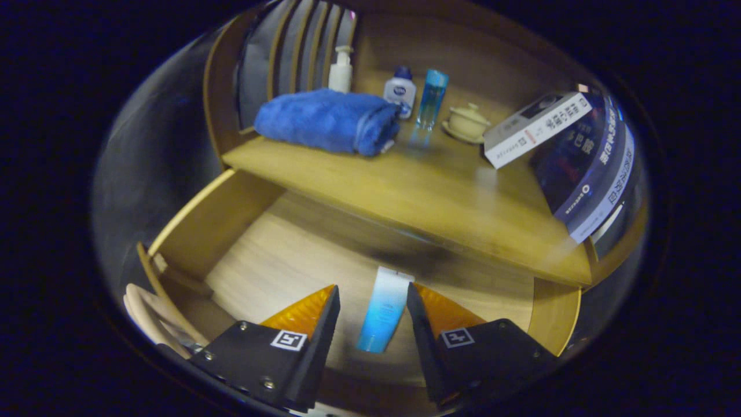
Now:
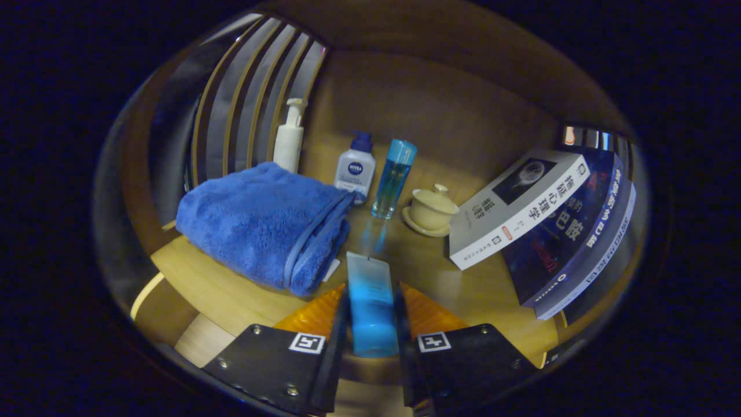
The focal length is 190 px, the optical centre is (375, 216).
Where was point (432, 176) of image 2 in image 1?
[466, 100]
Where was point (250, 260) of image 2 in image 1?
[329, 126]
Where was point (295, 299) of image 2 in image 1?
[361, 159]
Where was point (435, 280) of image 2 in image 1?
[474, 168]
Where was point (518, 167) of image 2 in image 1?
[538, 101]
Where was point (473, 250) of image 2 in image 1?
[504, 148]
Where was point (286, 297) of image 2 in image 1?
[354, 159]
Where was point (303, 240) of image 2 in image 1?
[371, 112]
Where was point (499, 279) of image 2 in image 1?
[531, 187]
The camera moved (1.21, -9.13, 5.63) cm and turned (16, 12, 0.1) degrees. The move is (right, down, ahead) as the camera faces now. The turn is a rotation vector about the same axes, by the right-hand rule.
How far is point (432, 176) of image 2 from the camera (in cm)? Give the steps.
Same point in image 1: (466, 100)
Lens distortion: too large to triangulate
Depth by eye ~ 33.7 cm
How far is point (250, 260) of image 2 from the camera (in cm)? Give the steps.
Same point in image 1: (329, 126)
Lens distortion: too large to triangulate
Depth by eye ~ 11.5 cm
